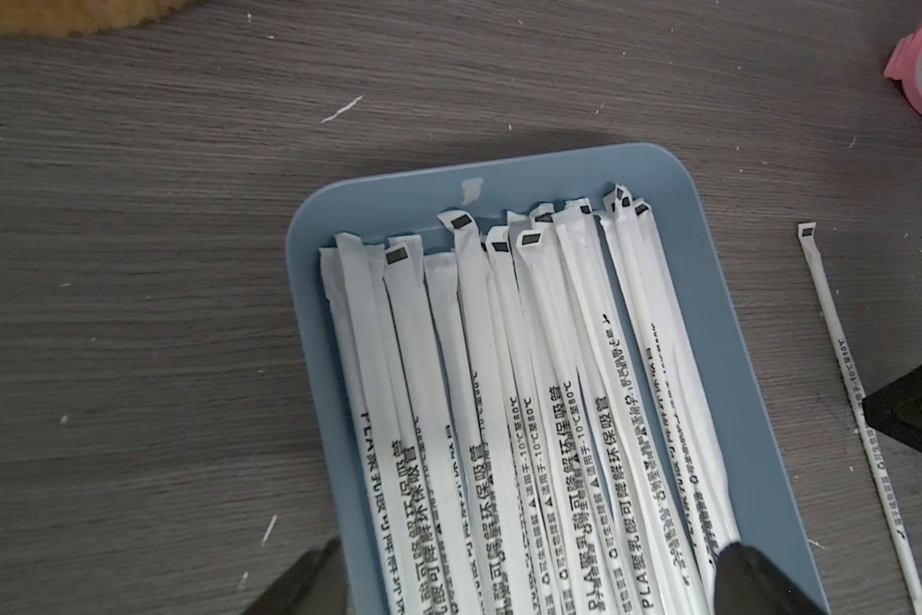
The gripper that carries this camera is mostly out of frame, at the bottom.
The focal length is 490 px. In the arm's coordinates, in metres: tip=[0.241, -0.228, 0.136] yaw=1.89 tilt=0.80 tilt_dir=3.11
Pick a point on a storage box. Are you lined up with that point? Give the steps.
Storage box: at (380, 207)
Spot straight below the gripper: (422, 511)
Error right in the picture ≈ -0.026 m
Error up in the picture ≈ 0.116 m
Picture right, in the arm's axes = (cos(yaw), sin(yaw)) = (cos(1.89), sin(1.89)) = (-0.314, 0.949)
Picture up, in the arm's axes = (-sin(yaw), cos(yaw)) = (-0.949, -0.314)
Move = error right × picture right + error up × picture up = -0.026 × (-0.314, 0.949) + 0.116 × (-0.949, -0.314) = (-0.102, -0.061) m
New position = tip + move = (0.241, -0.228) + (-0.102, -0.061) = (0.139, -0.289) m
Distance to move = √((-0.102)² + (-0.061)²) = 0.119 m
Lined up (within 0.02 m)? 0.119 ≥ 0.02, so no
